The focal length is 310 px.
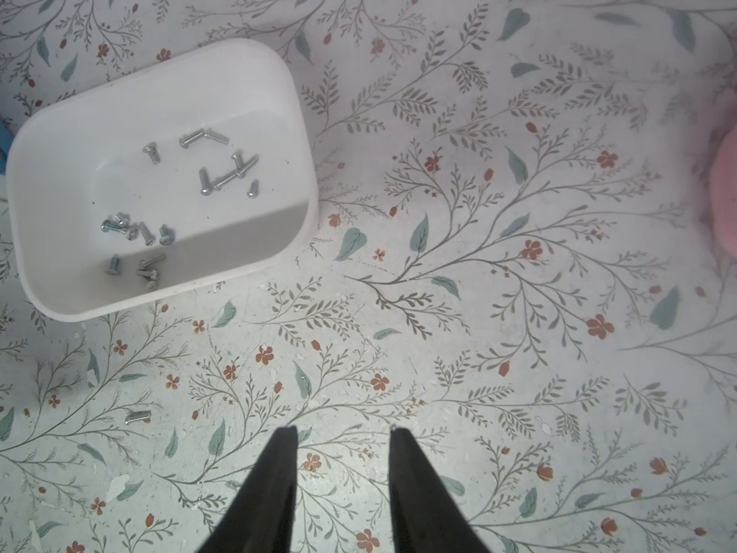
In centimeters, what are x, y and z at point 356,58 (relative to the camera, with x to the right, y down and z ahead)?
(-1.2, -18.8, 28.2)

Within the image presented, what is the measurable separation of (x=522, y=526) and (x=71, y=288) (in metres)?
0.42

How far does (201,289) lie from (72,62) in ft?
0.88

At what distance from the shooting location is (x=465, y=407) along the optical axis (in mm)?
269

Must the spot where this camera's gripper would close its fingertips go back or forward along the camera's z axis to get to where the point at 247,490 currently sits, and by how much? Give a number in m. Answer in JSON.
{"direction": "back", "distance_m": 0.028}

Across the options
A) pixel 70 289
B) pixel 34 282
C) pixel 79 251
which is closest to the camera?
pixel 34 282

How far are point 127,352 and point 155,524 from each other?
5.95 inches

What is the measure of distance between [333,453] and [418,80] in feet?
1.04

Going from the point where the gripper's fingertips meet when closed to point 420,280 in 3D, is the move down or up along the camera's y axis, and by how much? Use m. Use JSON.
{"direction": "up", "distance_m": 0.046}

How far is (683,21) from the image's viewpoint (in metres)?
0.27

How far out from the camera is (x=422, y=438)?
0.27 meters

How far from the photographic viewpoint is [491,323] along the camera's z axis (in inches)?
10.62

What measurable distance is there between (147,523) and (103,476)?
6.0cm

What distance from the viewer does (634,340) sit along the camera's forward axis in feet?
0.87

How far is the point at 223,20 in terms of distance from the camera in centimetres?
28.8

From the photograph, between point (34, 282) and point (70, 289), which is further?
point (70, 289)

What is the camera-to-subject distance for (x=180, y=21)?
0.29 meters

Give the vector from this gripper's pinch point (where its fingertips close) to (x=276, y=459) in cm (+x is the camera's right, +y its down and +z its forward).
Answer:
(-1.5, -0.6, -1.9)

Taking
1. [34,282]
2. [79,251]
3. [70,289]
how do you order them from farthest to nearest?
[79,251]
[70,289]
[34,282]

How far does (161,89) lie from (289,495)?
0.948ft

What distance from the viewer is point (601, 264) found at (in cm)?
26.8

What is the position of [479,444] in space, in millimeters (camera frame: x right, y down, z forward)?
(90, 129, 267)

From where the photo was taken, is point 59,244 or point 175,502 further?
point 175,502

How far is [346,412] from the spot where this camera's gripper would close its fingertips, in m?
0.19

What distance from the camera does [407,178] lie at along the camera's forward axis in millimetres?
276

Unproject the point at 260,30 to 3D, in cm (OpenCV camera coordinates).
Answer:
(-10.5, -22.2, 28.6)
